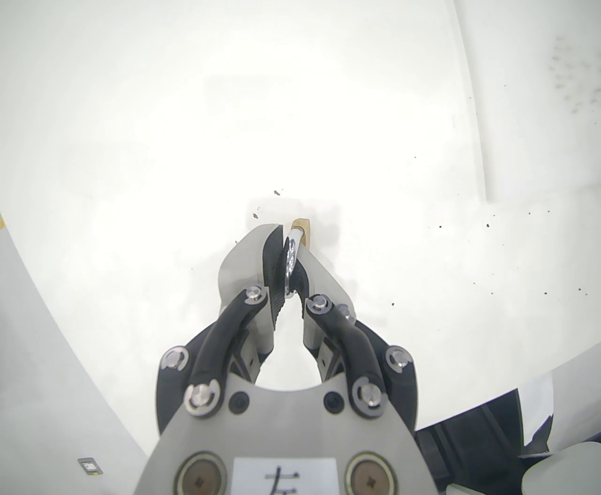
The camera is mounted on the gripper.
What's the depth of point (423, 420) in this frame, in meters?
0.209 m
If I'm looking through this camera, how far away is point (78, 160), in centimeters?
16.1 cm
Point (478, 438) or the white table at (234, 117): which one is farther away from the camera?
point (478, 438)
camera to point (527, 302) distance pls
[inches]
7.2 in
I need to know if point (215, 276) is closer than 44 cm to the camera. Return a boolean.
true
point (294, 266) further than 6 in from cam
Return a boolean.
false
